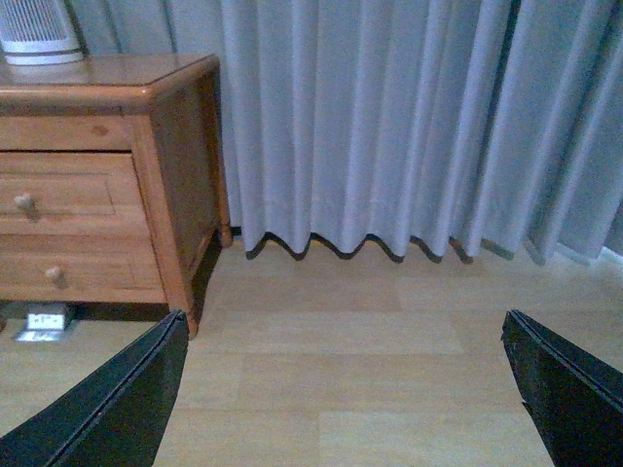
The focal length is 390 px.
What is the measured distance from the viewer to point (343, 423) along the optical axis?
647 millimetres

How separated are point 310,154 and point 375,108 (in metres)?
0.171

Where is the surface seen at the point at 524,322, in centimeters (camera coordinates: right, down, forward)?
(5.1, 2.0, 9.2)

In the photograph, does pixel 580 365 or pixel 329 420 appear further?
pixel 329 420

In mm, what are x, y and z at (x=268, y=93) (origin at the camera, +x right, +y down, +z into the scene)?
(-92, -305, 816)

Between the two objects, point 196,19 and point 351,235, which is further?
point 351,235

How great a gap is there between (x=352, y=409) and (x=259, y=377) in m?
0.182

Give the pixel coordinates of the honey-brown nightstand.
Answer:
[107, 82]

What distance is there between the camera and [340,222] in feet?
3.200

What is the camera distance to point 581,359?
7.8 cm

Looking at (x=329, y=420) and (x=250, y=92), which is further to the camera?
(x=250, y=92)

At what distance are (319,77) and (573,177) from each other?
579mm

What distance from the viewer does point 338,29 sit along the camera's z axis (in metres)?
0.756

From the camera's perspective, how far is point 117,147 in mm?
578

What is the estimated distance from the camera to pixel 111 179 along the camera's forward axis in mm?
606

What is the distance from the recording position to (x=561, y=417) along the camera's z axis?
0.264 ft

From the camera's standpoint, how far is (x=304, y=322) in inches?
33.44

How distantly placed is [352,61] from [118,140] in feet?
1.549
